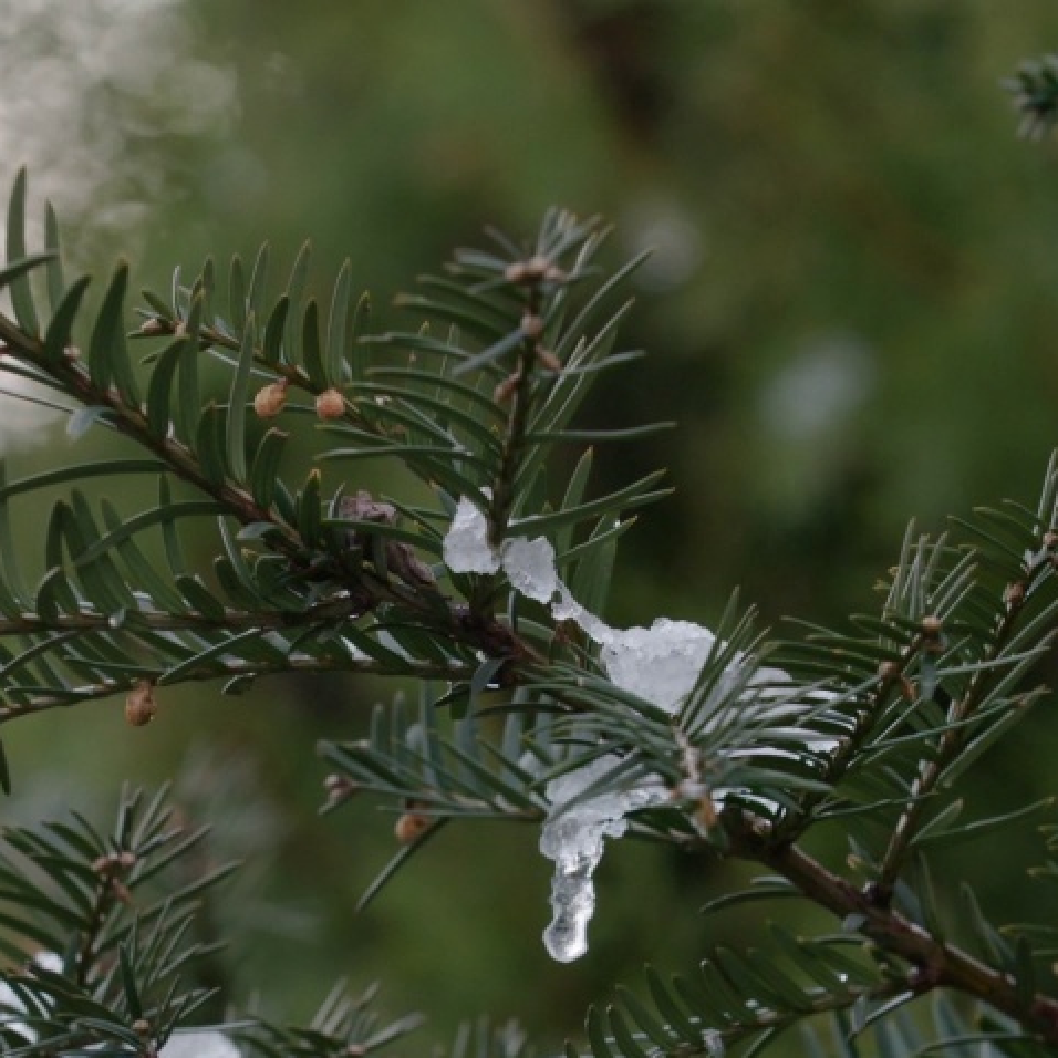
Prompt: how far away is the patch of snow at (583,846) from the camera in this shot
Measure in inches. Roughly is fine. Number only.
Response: 19

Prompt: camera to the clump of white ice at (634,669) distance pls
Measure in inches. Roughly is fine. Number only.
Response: 20

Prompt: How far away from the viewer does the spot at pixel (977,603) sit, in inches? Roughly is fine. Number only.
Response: 20

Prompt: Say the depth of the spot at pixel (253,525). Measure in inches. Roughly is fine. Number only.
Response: 19

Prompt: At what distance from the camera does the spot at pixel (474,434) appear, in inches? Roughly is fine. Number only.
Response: 19

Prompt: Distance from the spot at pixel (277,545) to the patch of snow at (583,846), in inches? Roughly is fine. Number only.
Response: 3

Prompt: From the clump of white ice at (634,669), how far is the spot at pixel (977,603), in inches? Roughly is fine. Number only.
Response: 3

